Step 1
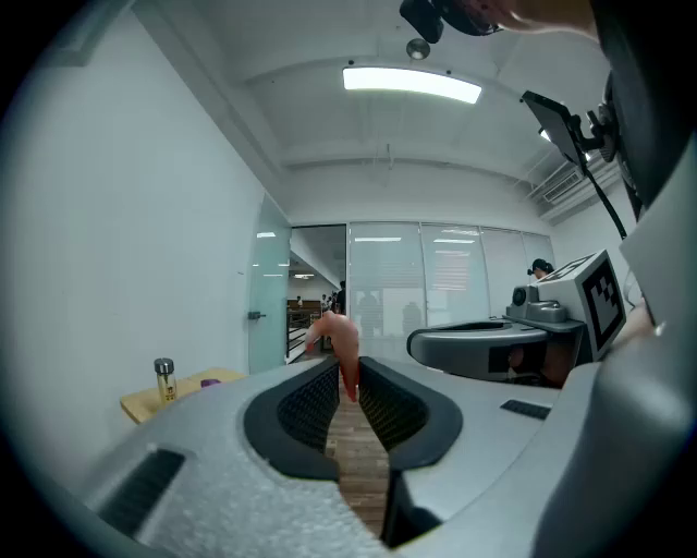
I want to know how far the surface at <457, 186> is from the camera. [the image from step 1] 2.41 m.
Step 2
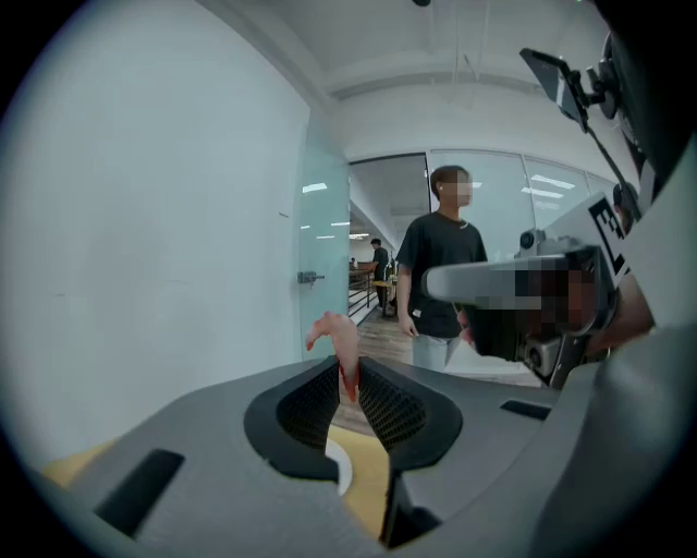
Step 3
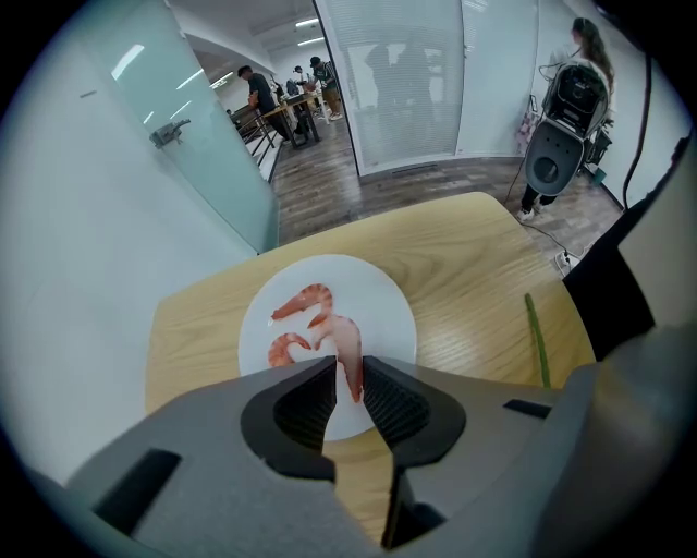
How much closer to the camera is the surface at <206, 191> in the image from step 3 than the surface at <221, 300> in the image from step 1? 0.58 m.
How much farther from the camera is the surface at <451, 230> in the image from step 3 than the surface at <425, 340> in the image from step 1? 0.05 m.
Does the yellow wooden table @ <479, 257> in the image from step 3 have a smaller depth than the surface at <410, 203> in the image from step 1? Yes.
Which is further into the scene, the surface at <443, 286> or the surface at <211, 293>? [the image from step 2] The surface at <211, 293>.
